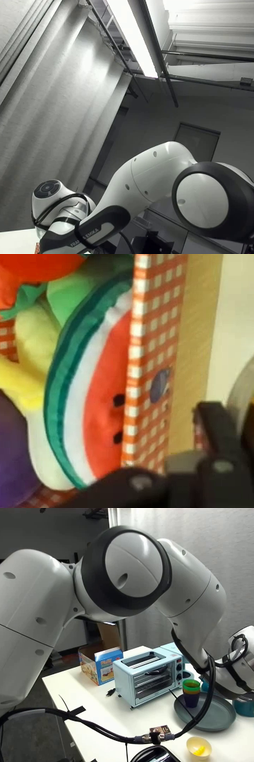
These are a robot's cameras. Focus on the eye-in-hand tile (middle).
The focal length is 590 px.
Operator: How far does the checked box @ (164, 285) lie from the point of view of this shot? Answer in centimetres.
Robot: 28.4
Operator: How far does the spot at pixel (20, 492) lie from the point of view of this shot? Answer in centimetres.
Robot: 40.5
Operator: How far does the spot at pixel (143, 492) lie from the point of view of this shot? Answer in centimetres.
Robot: 11.7
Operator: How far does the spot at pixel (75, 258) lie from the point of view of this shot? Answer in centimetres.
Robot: 30.7
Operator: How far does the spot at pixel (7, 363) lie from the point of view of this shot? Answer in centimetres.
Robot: 39.0
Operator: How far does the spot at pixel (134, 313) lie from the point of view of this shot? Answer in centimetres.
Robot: 27.6
